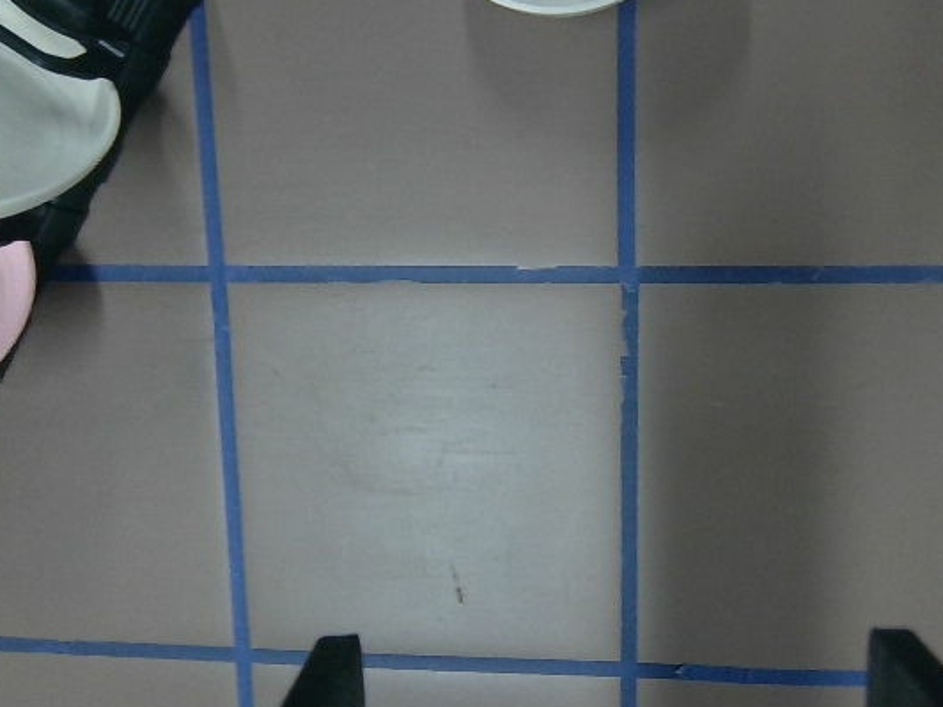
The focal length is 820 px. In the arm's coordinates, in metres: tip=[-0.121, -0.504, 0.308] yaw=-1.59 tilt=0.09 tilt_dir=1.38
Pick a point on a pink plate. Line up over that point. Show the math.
Pink plate: pixel (2, 270)
Spot straight below the gripper: (619, 398)
Gap right in the image ~ -0.336 m
Gap up in the image ~ 0.081 m
Image right, in the arm's axes = (cos(yaw), sin(yaw)) = (cos(-1.59), sin(-1.59)) = (-0.019, -1.000)
Image up, in the arm's axes = (-sin(yaw), cos(yaw)) = (1.000, -0.019)
Move = gap right * image right + gap up * image up = -0.336 * (-0.019, -1.000) + 0.081 * (1.000, -0.019) = (0.087, 0.334) m
Target = tip + move = (-0.121, -0.504) + (0.087, 0.334) = (-0.034, -0.170) m
Length of the move = sqrt(0.087**2 + 0.334**2) = 0.345 m
Lined up to begin with (within 0.02 m)? 0.345 >= 0.02, so no
